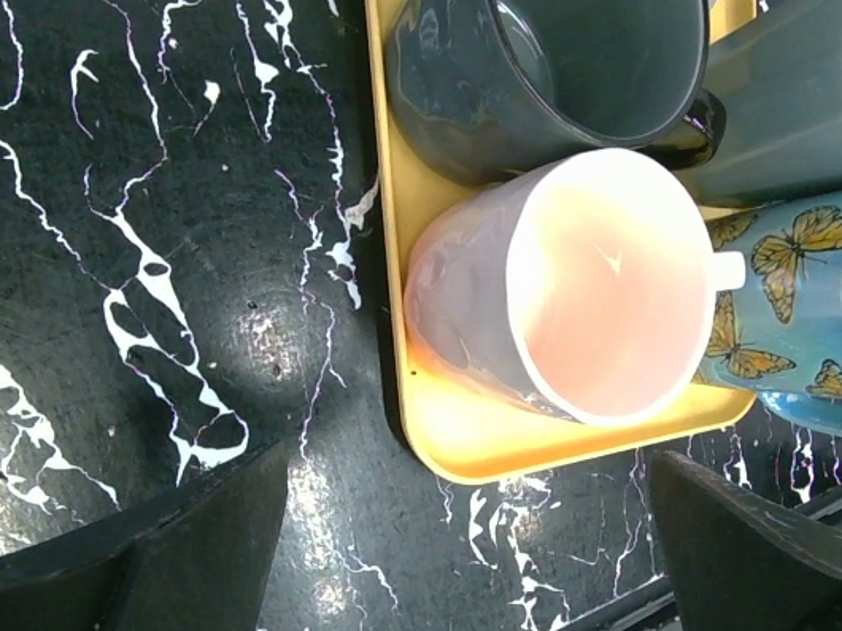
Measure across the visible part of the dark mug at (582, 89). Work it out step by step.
Physical span ≈ 11.2 cm
Edges: (390, 89), (701, 89)
Span in pixels = 701 − 390 = 311 px
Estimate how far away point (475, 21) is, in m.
0.176
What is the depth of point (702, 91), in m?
0.224
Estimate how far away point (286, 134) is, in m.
0.230
